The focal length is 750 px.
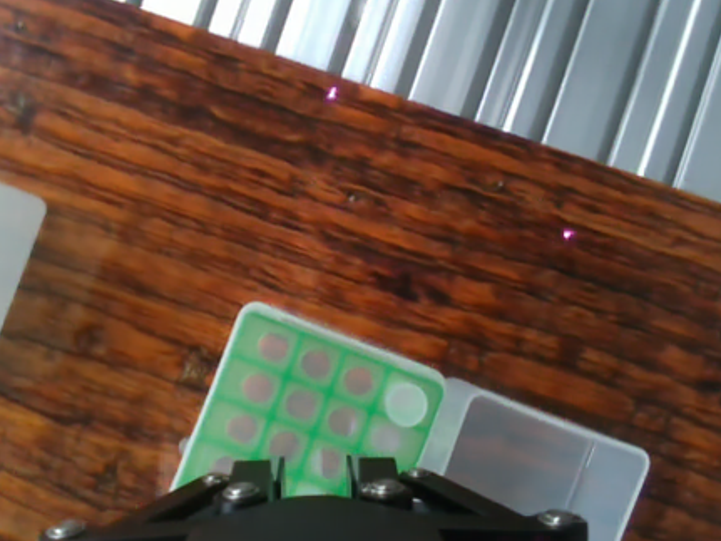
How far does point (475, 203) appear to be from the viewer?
43.3 centimetres

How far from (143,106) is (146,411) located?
0.172m

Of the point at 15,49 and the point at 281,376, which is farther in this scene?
the point at 15,49

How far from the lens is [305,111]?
42.9 cm

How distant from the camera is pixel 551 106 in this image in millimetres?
440

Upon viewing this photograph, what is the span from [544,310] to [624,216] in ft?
0.231

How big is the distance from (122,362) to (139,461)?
0.183 feet

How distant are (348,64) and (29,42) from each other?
0.181m

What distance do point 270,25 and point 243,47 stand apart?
2.0 cm

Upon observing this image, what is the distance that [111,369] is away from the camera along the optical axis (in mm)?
420

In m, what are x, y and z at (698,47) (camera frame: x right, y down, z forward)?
(0.195, -0.129, 0.447)

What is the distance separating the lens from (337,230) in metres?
0.428

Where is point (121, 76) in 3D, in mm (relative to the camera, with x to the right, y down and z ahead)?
(-136, -110, 423)

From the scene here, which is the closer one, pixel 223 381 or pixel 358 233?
pixel 223 381

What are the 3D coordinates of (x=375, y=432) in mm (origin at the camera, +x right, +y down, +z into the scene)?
(6, 63, 293)

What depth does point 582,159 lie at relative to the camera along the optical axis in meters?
0.438

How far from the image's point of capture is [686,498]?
1.435 feet

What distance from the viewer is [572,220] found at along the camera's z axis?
43.7 centimetres

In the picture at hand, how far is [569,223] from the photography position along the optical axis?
43.6 centimetres

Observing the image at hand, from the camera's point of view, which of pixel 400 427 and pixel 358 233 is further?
pixel 358 233

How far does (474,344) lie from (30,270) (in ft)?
0.830
